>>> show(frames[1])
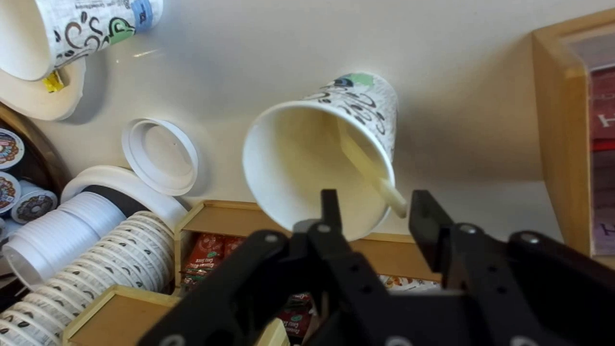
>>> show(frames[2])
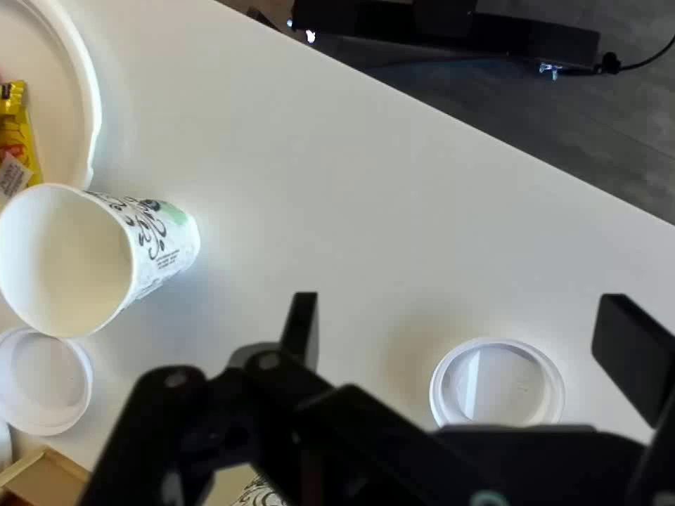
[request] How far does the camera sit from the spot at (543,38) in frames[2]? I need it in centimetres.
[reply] 106.3 cm
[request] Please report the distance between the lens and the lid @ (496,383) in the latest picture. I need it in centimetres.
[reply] 38.1 cm
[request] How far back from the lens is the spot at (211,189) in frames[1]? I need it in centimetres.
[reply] 39.8 cm
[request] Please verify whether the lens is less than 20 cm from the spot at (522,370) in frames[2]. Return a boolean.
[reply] false
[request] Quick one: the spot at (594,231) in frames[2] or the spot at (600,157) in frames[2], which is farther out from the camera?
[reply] the spot at (600,157) in frames[2]
